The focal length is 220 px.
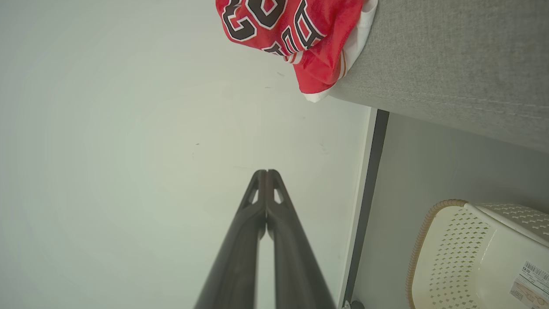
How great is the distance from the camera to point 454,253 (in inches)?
15.88

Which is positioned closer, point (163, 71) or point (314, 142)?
point (163, 71)

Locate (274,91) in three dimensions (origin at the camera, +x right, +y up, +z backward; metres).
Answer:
(0.000, 0.173, -0.601)

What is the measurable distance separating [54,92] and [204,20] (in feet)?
1.381

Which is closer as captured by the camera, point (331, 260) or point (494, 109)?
point (494, 109)

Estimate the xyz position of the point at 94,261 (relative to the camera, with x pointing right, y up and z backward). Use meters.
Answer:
(-0.647, -0.383, -0.720)

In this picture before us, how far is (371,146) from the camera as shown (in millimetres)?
677

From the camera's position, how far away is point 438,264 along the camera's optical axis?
412 millimetres

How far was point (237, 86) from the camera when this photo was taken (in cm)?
58.6

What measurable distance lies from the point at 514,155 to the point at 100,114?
0.907m

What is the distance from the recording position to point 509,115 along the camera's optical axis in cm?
12.3

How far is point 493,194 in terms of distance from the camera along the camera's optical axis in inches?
15.19

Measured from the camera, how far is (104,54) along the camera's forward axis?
1.697ft

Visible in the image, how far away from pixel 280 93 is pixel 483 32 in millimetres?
513

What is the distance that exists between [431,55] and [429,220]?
1.103 feet

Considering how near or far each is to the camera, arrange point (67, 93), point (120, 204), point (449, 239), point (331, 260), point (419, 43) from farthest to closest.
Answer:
point (331, 260)
point (120, 204)
point (67, 93)
point (449, 239)
point (419, 43)

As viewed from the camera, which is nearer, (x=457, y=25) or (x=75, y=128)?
(x=457, y=25)

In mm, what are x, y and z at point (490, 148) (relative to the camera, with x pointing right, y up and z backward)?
(409, 13, -387)

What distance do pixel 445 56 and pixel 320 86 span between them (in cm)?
16.8

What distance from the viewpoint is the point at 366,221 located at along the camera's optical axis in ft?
2.607

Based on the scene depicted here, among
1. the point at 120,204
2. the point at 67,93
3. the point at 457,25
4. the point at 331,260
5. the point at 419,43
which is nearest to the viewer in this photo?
the point at 457,25

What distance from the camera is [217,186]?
68.0 cm

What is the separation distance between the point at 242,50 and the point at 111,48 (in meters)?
0.312
